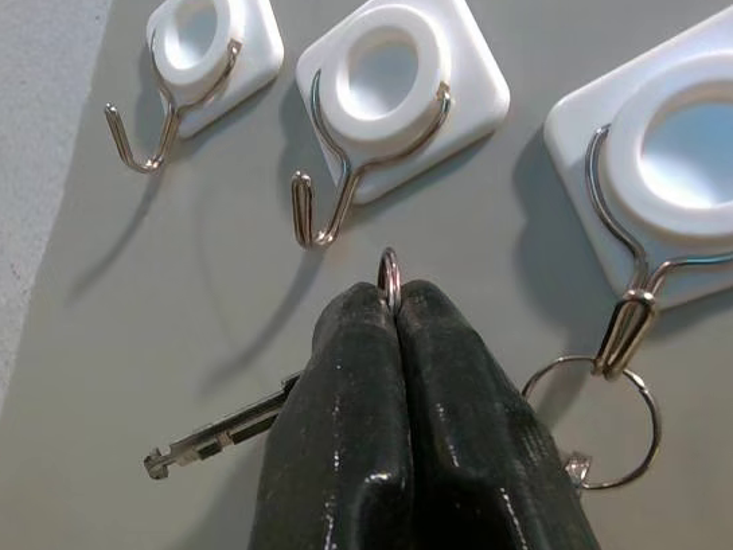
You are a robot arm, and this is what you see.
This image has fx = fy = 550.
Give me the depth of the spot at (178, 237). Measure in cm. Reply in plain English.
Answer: Seen from the camera, the spot at (178, 237) lies at a depth of 15.5 centimetres.
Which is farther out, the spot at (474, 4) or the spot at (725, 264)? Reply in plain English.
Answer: Ranking the spot at (474, 4) and the spot at (725, 264) by depth, the farther comes out as the spot at (474, 4).
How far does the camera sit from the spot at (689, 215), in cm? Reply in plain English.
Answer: Relative to the camera, the spot at (689, 215) sits at a depth of 8.9 centimetres.
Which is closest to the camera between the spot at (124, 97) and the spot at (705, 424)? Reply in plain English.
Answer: Of the spot at (124, 97) and the spot at (705, 424), the shallower in depth is the spot at (705, 424).
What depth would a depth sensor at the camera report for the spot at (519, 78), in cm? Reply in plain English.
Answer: Relative to the camera, the spot at (519, 78) sits at a depth of 11.0 centimetres.
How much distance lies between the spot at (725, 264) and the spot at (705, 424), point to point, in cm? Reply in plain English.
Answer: As the crow flies, the spot at (725, 264) to the spot at (705, 424) is 2.6 centimetres.
